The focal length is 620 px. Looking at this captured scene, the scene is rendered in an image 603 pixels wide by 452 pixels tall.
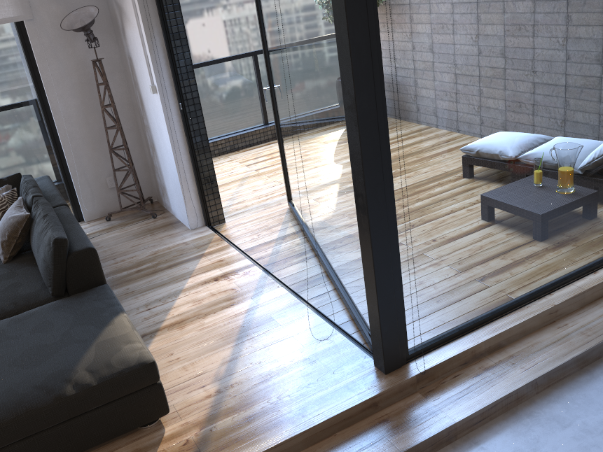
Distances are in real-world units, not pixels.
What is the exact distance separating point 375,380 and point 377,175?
1.02 m

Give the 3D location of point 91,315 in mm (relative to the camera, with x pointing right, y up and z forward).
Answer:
(-1101, -468, 3243)

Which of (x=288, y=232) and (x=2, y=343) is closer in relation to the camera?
(x=2, y=343)

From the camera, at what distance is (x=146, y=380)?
2820mm

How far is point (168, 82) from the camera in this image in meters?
4.72

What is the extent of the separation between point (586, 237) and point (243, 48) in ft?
132

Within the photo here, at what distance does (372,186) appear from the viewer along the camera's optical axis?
2674 millimetres

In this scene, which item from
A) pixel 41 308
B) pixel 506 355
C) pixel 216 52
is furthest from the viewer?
pixel 216 52

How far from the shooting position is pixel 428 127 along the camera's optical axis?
2.78 metres

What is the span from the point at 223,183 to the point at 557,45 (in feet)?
12.6

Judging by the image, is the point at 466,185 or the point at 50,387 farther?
the point at 466,185

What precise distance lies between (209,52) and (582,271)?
132ft

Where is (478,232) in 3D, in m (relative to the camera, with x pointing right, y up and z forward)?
(0.89, -0.03, 3.13)

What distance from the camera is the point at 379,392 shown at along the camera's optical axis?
2930mm

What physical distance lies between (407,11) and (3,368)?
241cm

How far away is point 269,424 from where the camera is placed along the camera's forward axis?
2830 mm

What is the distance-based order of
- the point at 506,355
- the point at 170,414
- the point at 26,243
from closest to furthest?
the point at 170,414 < the point at 506,355 < the point at 26,243

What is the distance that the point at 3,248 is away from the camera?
4103mm

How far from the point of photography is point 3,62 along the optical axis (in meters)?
5.09

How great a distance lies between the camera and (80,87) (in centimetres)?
535

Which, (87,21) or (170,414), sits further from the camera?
(87,21)

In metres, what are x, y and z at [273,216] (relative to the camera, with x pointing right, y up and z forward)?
(-0.24, 0.08, 5.26)

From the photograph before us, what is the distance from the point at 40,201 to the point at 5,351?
4.61 ft
